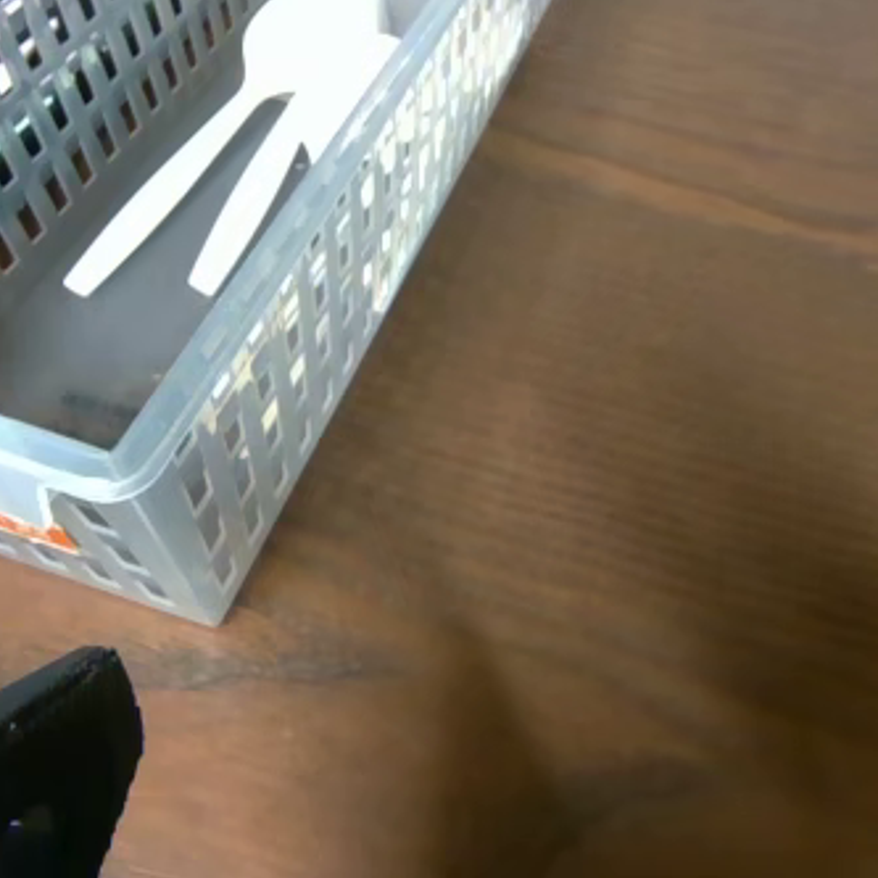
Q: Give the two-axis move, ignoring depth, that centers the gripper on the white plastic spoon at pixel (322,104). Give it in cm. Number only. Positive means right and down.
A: (-7.3, -4.1)
